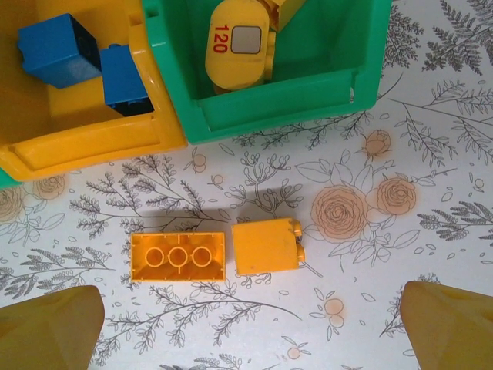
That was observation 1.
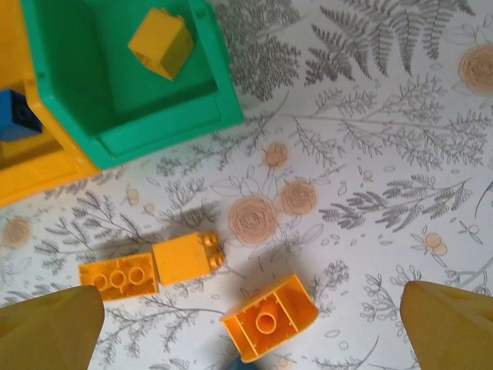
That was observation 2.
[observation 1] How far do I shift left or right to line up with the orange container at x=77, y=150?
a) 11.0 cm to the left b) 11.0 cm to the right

a

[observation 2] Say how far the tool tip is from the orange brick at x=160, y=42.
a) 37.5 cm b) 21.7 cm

b

